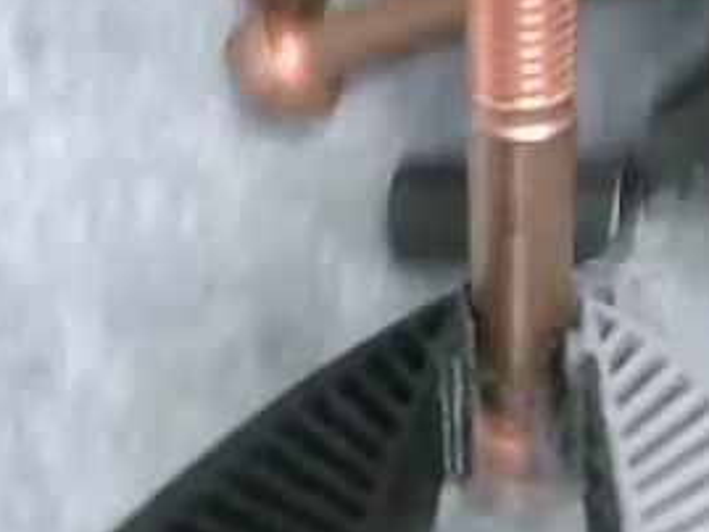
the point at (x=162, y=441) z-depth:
22.3 cm
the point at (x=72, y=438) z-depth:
23.4 cm
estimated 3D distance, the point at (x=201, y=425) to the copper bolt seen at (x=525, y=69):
12.6 cm
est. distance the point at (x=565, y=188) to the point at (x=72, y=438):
14.2 cm
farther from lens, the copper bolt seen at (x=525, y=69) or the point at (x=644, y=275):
the point at (x=644, y=275)
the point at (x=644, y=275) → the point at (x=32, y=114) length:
11.1 cm
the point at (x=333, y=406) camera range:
11.5 cm
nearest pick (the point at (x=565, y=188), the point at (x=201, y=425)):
the point at (x=565, y=188)
